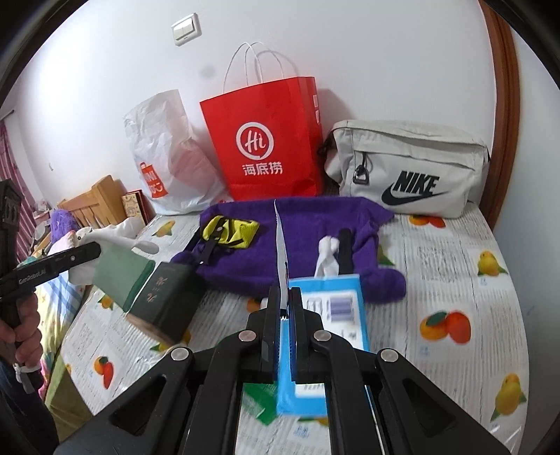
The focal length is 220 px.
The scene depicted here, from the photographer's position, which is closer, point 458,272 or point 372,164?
point 458,272

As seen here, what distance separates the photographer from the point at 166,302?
0.26 m

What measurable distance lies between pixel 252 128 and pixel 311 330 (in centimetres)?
41.1

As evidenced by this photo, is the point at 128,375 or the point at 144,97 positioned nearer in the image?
the point at 128,375

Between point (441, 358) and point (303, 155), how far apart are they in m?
0.41

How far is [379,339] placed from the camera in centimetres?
23.0

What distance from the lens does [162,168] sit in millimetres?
421

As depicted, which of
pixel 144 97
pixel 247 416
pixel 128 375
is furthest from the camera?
pixel 144 97

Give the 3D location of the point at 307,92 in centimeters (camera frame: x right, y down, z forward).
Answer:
(4.5, -28.3, 35.0)

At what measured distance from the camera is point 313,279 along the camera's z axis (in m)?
0.25

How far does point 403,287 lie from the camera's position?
0.27m

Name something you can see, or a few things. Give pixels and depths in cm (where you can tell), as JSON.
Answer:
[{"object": "grey Nike bag", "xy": [410, 168], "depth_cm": 33.2}, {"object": "thin fruit-print sachet", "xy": [280, 242]}, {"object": "dark green box", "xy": [168, 301], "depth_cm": 25.8}]

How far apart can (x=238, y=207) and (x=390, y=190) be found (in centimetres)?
31.8

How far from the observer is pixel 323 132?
466 millimetres

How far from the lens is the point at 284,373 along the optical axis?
0.568 feet

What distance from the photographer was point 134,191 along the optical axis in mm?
798

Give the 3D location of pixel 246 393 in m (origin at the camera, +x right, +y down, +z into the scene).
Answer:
(-0.045, 0.182, 0.203)

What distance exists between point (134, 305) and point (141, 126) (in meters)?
0.39
